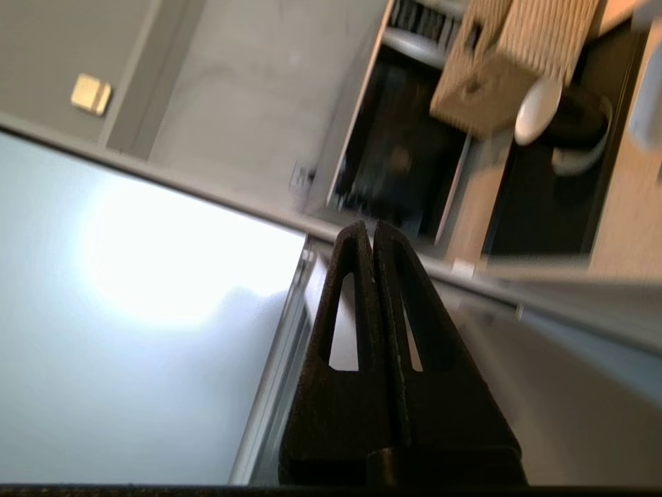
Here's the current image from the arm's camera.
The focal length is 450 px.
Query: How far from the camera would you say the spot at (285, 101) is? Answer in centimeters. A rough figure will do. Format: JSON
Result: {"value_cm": 140}
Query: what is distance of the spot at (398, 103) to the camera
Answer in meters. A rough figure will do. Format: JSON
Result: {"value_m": 1.00}
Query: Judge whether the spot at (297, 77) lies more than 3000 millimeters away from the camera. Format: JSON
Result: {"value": false}
